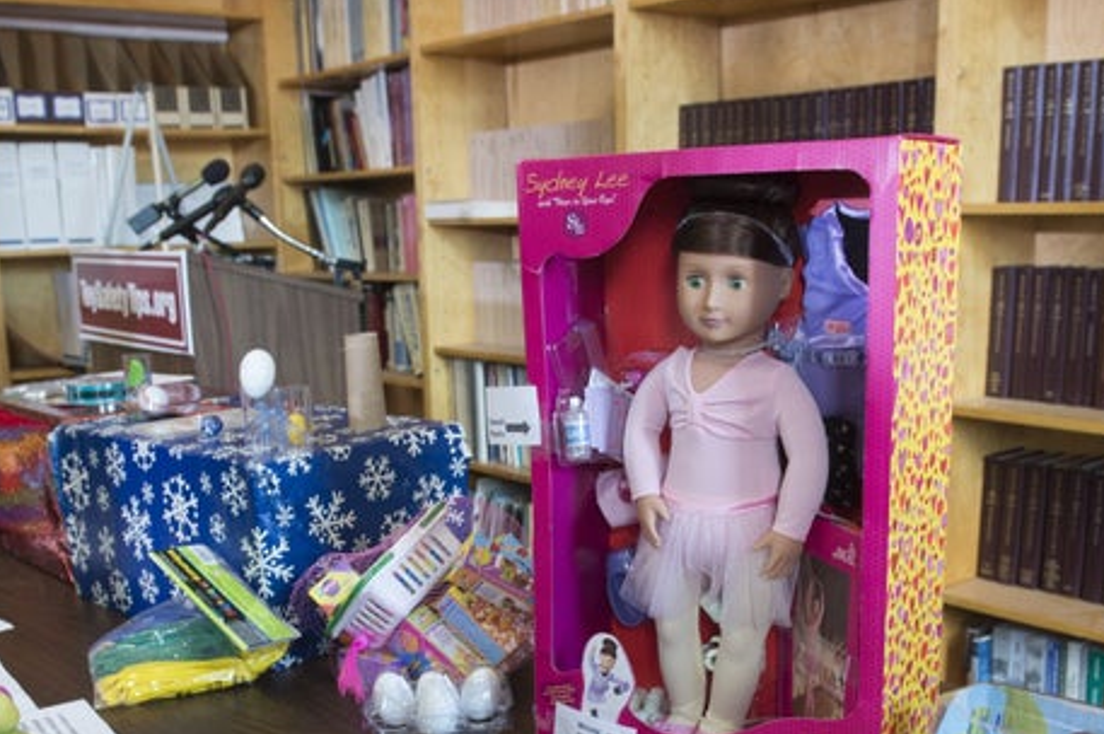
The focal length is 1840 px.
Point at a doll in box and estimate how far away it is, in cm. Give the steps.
Pixel: (723, 457)
Edge pixels: (704, 732), (742, 182)
Size in the image = √((742 - 704)² + (732 - 182)²) = 551 px
True size ≈ 46.6 cm
Distance from the camera = focal length · true size / size in the image = 1840 · 46.6 / 551 = 155.6 cm
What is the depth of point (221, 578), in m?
1.887
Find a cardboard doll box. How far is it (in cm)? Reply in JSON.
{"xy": [856, 537], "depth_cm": 148.8}
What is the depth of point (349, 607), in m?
1.790
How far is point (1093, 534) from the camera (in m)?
2.906
